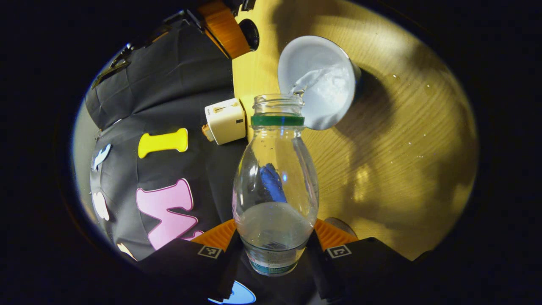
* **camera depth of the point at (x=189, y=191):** 43 cm
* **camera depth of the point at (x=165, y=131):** 50 cm
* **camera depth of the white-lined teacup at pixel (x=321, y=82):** 9 cm
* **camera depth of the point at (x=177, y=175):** 45 cm
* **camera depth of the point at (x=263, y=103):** 8 cm
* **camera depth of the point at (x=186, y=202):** 39 cm
